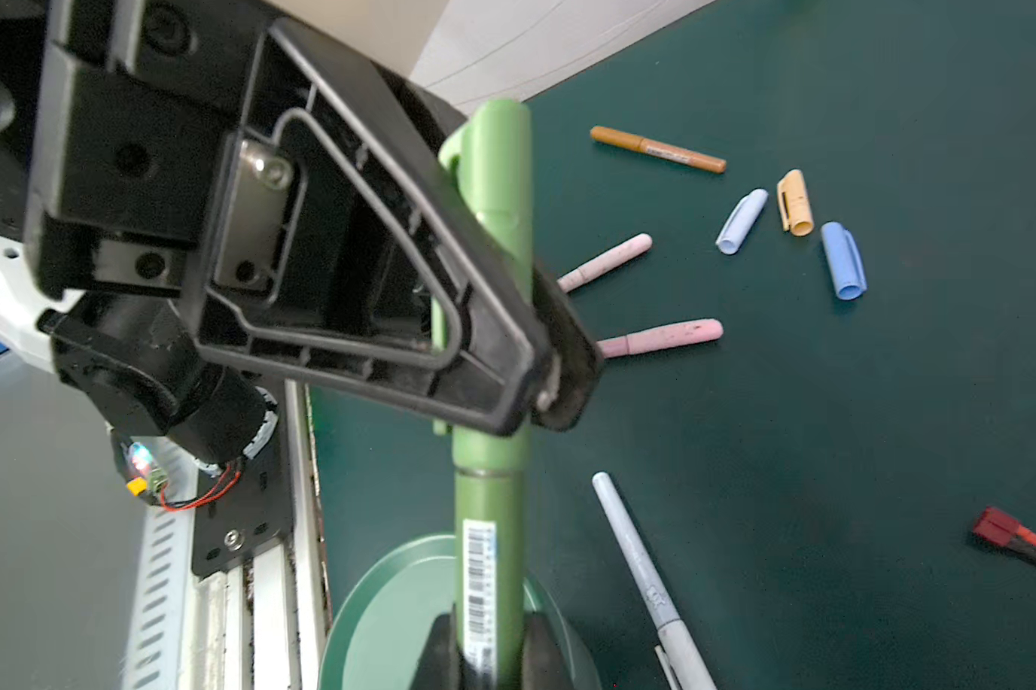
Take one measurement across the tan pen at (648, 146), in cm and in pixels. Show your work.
Actual size ≈ 13.2 cm
Opposite edges: (590, 131), (725, 166)
Size in pixels = √((725 − 590)² + (166 − 131)²) = 139 px
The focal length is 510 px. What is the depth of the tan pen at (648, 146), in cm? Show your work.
Distance from the camera = focal length × actual size / size in pixels = 510 × 13.2 / 139 = 48.4 cm
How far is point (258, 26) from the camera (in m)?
0.094
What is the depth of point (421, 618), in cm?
17.2
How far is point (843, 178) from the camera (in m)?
0.380
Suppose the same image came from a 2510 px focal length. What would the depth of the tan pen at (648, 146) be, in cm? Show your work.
Distance from the camera = focal length × actual size / size in pixels = 2510 × 13.2 / 139 = 238.4 cm
